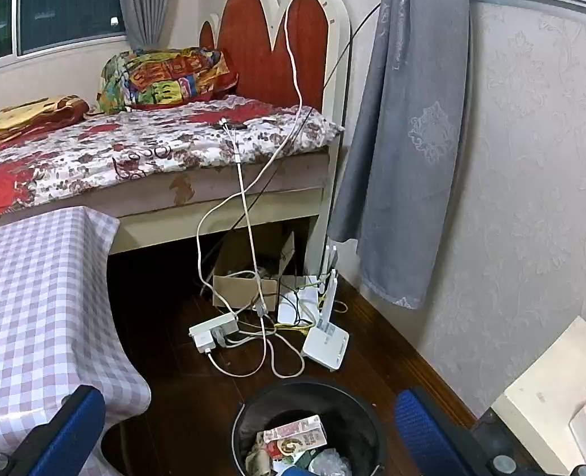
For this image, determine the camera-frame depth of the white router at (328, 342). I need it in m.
0.907 meters
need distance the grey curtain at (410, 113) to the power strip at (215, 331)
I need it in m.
0.708 meters
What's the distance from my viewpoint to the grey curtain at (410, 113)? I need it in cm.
54.1 centimeters
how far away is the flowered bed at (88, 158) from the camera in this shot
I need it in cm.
68.4 centimeters
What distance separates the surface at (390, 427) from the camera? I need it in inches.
28.5 inches
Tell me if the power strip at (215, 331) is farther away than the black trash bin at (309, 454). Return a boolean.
true
